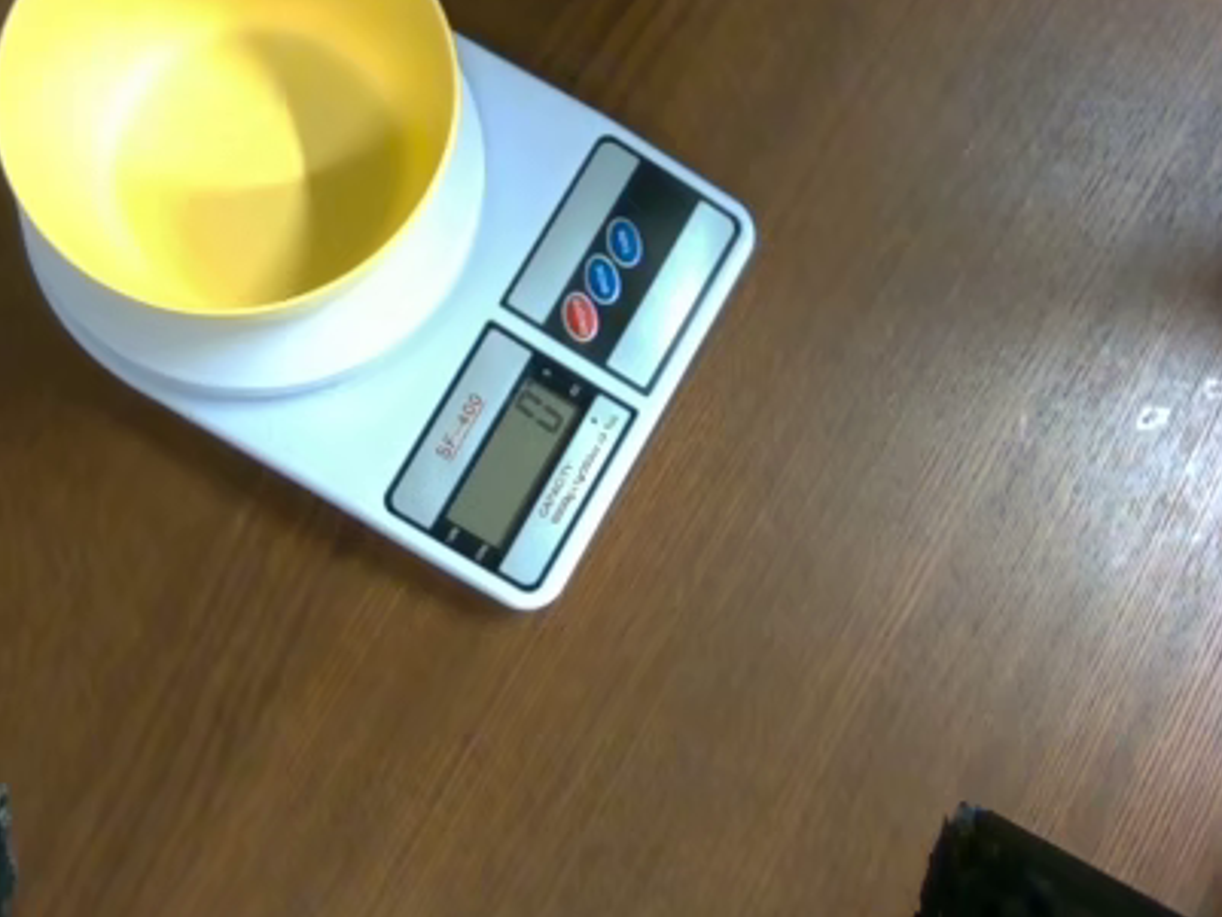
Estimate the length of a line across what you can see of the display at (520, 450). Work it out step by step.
Real size ≈ 5.0 cm
Edge pixels: (473, 531), (553, 394)
Size in the image = √((553 - 473)² + (531 - 394)²) = 159 px
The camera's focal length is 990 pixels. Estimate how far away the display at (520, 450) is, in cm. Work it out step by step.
Depth = focal length · real size / size in the image = 990 · 5.0 / 159 = 31.1 cm
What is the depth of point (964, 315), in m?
0.341
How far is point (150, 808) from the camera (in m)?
0.312
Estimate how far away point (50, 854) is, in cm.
31.0
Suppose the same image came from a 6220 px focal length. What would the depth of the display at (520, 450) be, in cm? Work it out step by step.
Depth = focal length · real size / size in the image = 6220 · 5.0 / 159 = 195.6 cm
